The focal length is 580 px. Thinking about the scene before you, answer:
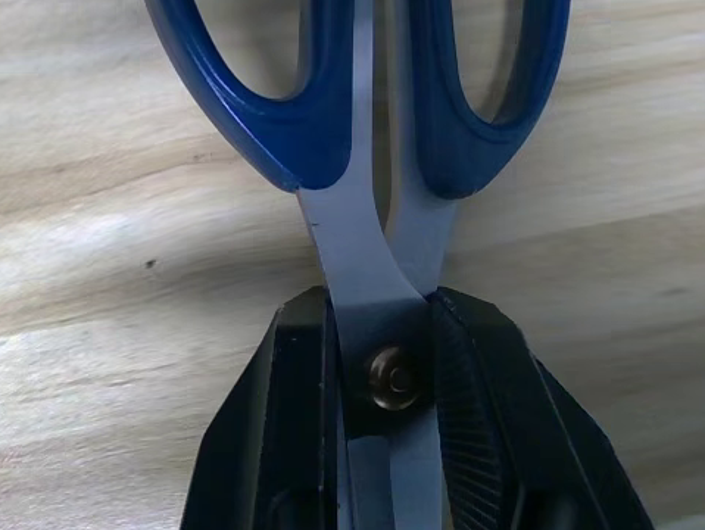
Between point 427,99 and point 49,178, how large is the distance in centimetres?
6.9

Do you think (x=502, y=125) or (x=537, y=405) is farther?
(x=502, y=125)

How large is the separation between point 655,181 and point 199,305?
95 mm

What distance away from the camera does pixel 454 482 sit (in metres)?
0.08

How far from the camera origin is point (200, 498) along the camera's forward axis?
6.1 centimetres

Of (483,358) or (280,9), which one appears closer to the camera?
(483,358)

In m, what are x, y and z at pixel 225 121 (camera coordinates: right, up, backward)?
(-0.018, 0.021, -0.082)

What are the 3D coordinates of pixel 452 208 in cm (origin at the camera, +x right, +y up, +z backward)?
(1.7, 1.0, -9.8)

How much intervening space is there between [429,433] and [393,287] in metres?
0.03

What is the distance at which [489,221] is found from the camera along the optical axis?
0.11 meters

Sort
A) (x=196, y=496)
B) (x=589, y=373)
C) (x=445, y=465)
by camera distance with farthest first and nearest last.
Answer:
1. (x=589, y=373)
2. (x=445, y=465)
3. (x=196, y=496)

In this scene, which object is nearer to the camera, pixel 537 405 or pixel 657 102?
pixel 537 405

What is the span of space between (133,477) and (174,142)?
0.06m

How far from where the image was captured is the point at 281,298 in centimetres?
10.6

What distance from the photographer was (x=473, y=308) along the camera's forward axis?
0.09m

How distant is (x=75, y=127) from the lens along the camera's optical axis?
10.6 cm

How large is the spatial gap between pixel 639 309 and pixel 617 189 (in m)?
0.03

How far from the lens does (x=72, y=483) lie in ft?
0.31

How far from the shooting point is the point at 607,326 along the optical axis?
11.4 cm

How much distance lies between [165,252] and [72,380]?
0.089 feet

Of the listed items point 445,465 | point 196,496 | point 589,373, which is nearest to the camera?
point 196,496

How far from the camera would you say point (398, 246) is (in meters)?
0.10

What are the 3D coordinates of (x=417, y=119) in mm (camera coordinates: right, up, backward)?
(10, 23, -93)
